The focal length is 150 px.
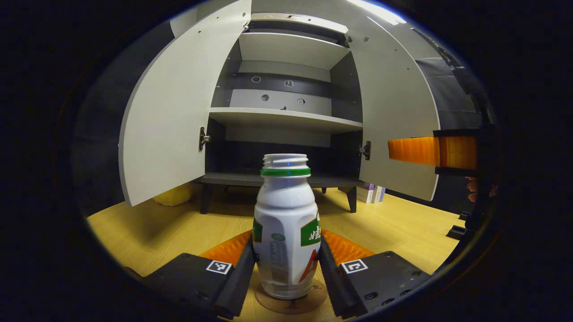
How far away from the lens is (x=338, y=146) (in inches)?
22.60

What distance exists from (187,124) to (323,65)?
30.27 inches

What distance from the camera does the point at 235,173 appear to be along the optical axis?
42.5 centimetres

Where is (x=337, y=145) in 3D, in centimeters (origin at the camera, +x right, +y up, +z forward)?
(22.2, 8.5, 57.8)

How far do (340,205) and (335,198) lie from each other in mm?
74

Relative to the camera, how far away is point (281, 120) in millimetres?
423

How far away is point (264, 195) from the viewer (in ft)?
0.32

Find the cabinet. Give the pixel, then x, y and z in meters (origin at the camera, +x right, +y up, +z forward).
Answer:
(287,120), at (0.005, 0.150, 0.426)

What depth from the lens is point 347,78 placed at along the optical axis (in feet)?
1.58

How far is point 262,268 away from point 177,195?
451 mm

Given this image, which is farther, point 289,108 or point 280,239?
point 289,108

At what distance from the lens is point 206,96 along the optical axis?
288mm

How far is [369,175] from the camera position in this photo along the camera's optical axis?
1.236ft

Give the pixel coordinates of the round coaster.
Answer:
(290, 303)

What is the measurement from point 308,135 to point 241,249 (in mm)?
596

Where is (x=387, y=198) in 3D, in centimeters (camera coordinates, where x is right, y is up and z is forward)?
(53.5, -20.9, 59.1)

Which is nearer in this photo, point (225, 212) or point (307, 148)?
point (225, 212)

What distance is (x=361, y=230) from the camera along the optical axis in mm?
331

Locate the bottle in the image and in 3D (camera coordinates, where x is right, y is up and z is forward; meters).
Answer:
[285,232], at (0.000, -0.053, 0.086)

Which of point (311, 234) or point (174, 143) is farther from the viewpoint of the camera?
point (174, 143)
